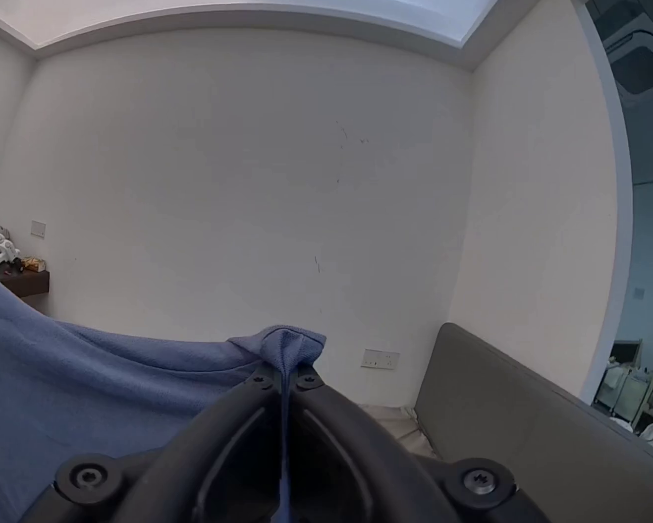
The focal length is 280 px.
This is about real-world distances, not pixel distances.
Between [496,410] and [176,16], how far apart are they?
228.3 centimetres

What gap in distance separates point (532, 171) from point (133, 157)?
71.30 inches

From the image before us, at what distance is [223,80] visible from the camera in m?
1.163

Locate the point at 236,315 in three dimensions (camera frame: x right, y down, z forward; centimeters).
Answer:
(-41.6, 25.7, 125.2)

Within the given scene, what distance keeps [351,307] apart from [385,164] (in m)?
0.679

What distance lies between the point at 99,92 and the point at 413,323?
2225 millimetres

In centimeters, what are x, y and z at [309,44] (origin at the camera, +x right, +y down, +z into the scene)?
(-5.2, -112.8, 117.8)

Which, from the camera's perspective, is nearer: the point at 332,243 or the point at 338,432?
the point at 338,432

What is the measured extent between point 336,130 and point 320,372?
115.2 cm

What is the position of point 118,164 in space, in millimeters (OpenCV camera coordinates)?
(-1102, -516, 1153)

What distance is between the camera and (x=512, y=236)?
92.9 cm

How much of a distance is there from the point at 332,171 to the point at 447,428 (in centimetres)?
120.7

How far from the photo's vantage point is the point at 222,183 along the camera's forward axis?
120.4cm

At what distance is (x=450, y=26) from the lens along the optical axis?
1093 mm

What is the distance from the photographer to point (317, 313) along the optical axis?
1274mm

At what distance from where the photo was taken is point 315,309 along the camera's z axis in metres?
1.272

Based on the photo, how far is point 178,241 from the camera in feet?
3.966

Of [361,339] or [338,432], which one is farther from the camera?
[361,339]

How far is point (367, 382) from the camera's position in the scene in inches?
51.78

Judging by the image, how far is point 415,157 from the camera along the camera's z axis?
1253 mm
